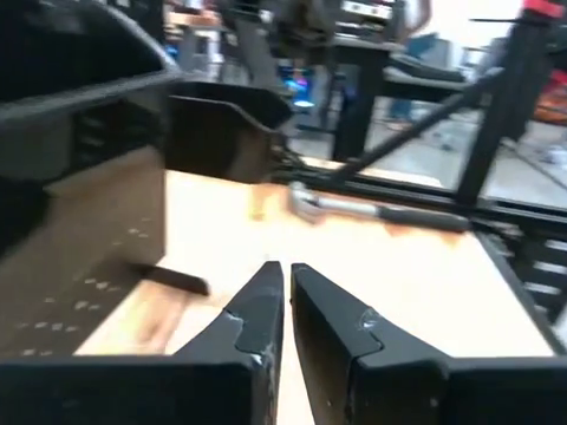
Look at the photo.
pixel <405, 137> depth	66.1 cm
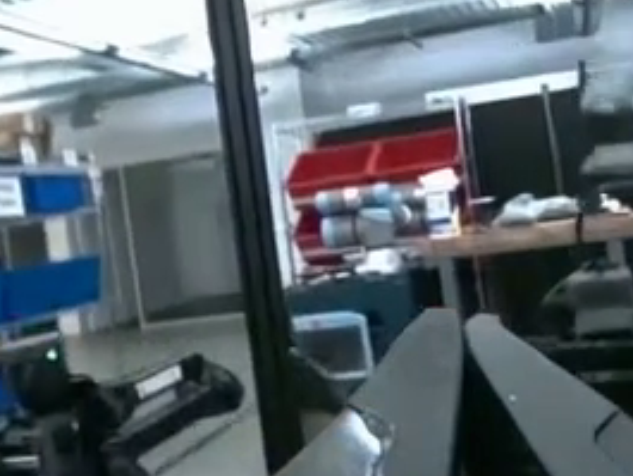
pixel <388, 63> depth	515.2 cm
